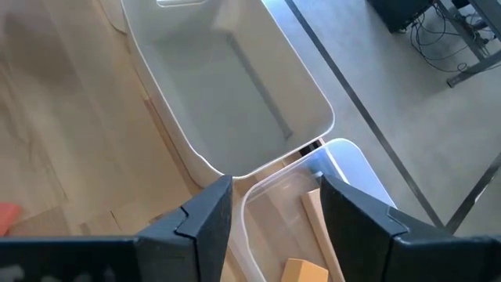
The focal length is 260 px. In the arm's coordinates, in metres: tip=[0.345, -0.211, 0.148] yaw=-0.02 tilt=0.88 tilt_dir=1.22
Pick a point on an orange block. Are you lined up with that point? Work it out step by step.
Orange block: at (9, 210)
Going straight down, the gripper lands at: (204, 230)
Offset right in the image ≈ -0.145 m
Offset up in the image ≈ 0.003 m
Image right, in the arm's axes = (cos(yaw), sin(yaw)) = (cos(-0.02), sin(-0.02)) = (1.000, -0.020)
Image up, in the arm's axes = (-sin(yaw), cos(yaw)) = (0.020, 1.000)
Move = offset right · image right + offset up · image up = -0.145 · (1.000, -0.020) + 0.003 · (0.020, 1.000) = (-0.145, 0.006) m
New position = tip + move = (0.345, -0.211) + (-0.145, 0.006) = (0.200, -0.205) m
Length of the move = √((-0.145)² + 0.006²) = 0.145 m
Lined up (within 0.02 m)? 0.145 ≥ 0.02, so no
